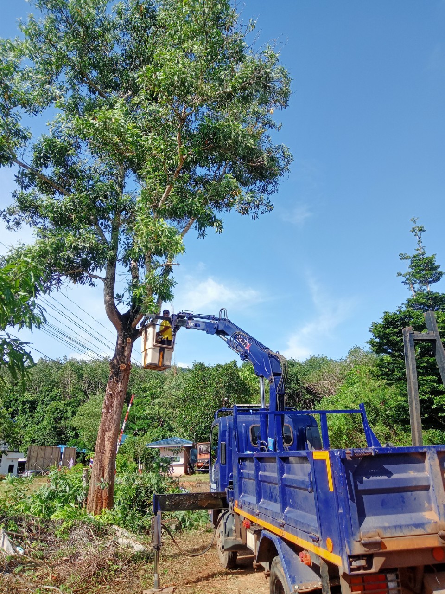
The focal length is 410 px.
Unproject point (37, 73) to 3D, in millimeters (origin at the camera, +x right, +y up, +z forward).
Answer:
(-4856, 5879, 10852)

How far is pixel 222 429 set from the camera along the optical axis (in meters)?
8.69

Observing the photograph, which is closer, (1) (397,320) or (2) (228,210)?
(2) (228,210)

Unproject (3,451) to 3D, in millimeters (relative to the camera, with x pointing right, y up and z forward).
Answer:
(-14381, -10129, 27047)

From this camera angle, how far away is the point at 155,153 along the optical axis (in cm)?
978

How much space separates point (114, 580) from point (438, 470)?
5.49 meters

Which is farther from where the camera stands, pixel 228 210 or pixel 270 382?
pixel 228 210

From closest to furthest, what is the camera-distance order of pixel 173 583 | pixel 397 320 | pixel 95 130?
1. pixel 173 583
2. pixel 95 130
3. pixel 397 320

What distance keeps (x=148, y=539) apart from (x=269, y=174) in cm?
985

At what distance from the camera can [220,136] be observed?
1030cm

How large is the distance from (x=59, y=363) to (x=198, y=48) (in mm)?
67540

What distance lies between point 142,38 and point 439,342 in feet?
36.2

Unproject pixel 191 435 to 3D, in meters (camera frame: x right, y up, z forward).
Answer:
(-2.25, -9.91, 29.67)

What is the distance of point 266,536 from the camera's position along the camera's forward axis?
4969 mm

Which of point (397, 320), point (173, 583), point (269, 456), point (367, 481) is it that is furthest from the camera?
point (397, 320)

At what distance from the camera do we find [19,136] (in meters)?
10.6

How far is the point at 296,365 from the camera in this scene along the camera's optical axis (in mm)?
46969

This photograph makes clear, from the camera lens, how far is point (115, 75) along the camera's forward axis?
11680 mm

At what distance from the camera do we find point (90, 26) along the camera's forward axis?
35.1ft

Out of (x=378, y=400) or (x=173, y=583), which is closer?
(x=173, y=583)

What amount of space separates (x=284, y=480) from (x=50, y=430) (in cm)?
4532

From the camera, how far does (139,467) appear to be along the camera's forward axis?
12.9 meters

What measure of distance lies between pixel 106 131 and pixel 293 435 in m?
7.78
